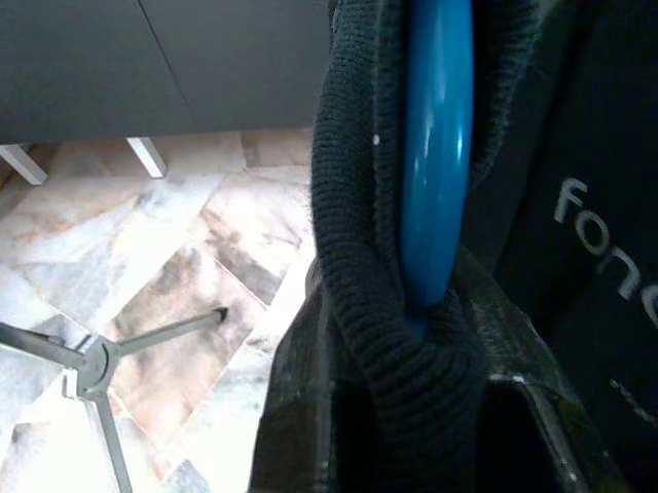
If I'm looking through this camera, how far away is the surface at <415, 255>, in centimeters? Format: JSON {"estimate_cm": 6.1}
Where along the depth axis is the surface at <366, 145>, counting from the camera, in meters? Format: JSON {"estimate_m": 0.064}
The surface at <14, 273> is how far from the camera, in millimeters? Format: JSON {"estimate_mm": 1070}
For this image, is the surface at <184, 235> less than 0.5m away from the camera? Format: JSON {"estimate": false}
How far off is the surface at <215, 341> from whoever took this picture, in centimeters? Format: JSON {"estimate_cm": 88.4}
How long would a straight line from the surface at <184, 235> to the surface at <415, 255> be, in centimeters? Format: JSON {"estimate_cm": 108.0}
